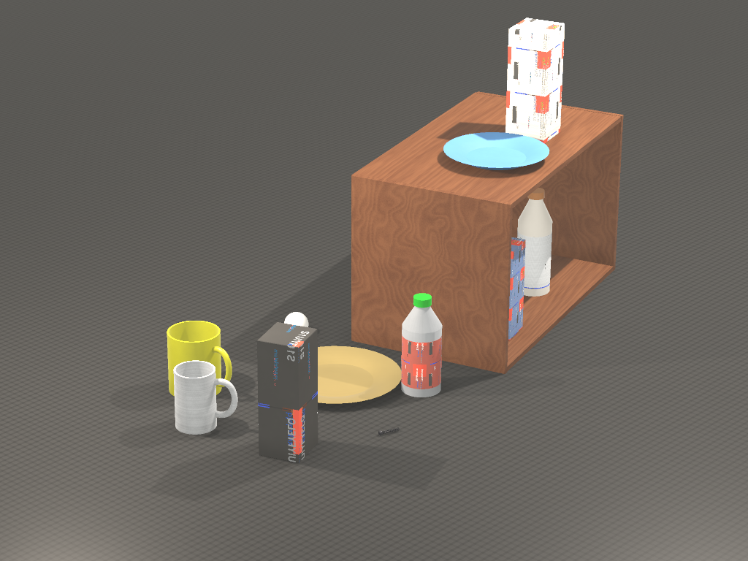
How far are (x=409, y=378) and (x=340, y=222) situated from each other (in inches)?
31.02

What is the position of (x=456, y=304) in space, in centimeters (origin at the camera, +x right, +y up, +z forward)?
(13.9, -4.1, 367.8)

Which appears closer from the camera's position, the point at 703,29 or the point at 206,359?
the point at 206,359

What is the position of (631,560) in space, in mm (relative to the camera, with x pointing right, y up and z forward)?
(368, -400, 3116)

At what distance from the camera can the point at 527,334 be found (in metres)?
3.807

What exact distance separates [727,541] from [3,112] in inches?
92.31

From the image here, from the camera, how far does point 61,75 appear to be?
17.002 ft

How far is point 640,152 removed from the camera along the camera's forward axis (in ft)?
15.450

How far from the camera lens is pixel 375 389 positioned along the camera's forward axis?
11.811ft

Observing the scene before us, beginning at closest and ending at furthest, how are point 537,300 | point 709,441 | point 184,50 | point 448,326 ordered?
1. point 709,441
2. point 448,326
3. point 537,300
4. point 184,50

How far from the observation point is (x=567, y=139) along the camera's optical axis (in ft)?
12.661

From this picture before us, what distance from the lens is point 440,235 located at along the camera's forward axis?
11.956 ft

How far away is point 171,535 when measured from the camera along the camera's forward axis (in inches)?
124.99

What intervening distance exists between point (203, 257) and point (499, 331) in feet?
2.418

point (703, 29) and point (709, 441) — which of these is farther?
point (703, 29)

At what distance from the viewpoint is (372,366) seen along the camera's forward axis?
3687 mm

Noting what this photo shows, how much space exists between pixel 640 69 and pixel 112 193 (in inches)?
57.41

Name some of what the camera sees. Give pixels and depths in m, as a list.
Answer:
- plate (354, 375): 3.666 m
- box (535, 79): 3.796 m
